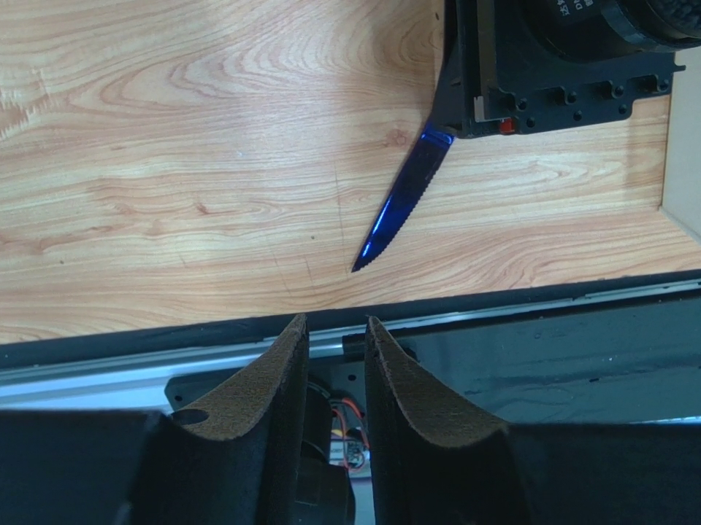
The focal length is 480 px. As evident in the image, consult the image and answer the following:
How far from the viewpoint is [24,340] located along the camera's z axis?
14.26 inches

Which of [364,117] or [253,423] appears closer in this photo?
[253,423]

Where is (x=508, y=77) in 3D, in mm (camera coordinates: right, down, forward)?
(55, -64, 166)

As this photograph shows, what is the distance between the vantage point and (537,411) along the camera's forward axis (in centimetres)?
38.4

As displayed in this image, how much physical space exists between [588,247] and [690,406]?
17.9 cm

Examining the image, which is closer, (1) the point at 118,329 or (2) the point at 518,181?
(2) the point at 518,181

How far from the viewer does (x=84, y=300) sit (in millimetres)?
342

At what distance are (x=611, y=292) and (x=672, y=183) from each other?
0.095 m

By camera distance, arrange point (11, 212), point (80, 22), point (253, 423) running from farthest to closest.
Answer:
point (11, 212)
point (80, 22)
point (253, 423)

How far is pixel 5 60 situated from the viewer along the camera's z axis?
0.855ft

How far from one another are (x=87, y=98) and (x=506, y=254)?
10.87 inches

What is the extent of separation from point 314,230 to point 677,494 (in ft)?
0.943

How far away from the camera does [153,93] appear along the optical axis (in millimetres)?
269

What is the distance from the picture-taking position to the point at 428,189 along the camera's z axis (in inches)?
11.69

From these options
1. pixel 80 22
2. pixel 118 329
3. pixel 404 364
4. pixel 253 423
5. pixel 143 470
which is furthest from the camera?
pixel 118 329

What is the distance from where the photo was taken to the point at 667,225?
30.7 centimetres

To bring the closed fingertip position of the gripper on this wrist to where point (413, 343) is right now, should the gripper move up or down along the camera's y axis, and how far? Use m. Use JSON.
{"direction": "down", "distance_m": 0.040}

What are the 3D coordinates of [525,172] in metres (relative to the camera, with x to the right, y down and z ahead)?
(0.106, -0.055, 0.291)

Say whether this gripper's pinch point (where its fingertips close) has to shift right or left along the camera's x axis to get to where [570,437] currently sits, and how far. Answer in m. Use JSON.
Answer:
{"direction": "right", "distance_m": 0.020}

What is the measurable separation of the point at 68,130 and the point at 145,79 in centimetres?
6.1

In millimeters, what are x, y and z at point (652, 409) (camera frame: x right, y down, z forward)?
(241, 118, 381)

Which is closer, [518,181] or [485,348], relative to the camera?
[518,181]

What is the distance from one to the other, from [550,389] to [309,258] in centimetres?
21.6

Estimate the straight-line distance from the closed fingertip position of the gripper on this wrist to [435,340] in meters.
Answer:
0.219

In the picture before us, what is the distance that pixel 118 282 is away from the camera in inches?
13.14

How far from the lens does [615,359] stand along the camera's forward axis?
0.359m

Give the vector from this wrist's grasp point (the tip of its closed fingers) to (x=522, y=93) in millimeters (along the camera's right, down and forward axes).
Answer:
(65, -80, 20)
